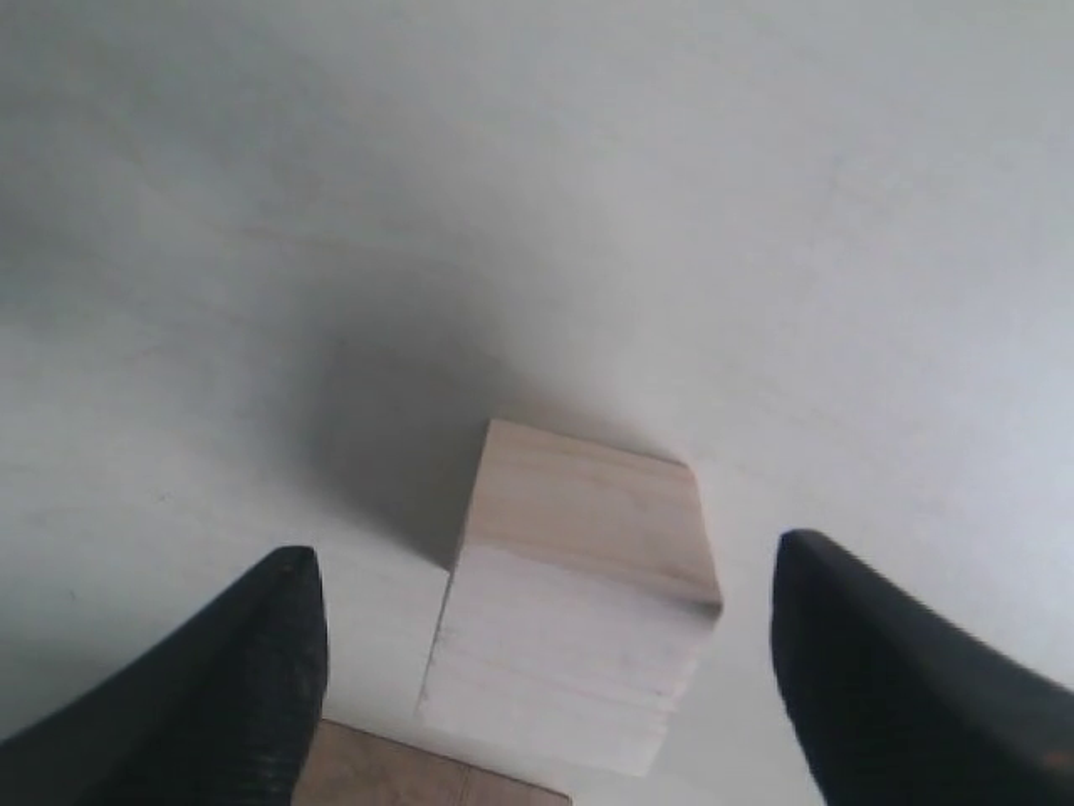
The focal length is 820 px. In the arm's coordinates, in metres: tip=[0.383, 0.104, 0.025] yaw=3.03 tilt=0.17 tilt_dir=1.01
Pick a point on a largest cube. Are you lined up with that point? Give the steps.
Largest cube: pixel (583, 603)
Spot straight below the gripper: (546, 584)
Gap right in the image ≈ 0.006 m
Gap up in the image ≈ -0.003 m
Image right, in the arm's axes = (cos(yaw), sin(yaw)) = (cos(3.03), sin(3.03)) = (-0.994, 0.111)
Image up, in the arm's axes = (-sin(yaw), cos(yaw)) = (-0.111, -0.994)
Move = gap right × image right + gap up × image up = 0.006 × (-0.994, 0.111) + (-0.003) × (-0.111, -0.994) = (-0.006, 0.004) m
Target = tip + move = (0.383, 0.104) + (-0.006, 0.004) = (0.377, 0.108) m
Length of the move = √((-0.006)² + 0.004²) = 0.007 m
Lined up (within 0.02 m)? 0.007 < 0.02, so yes
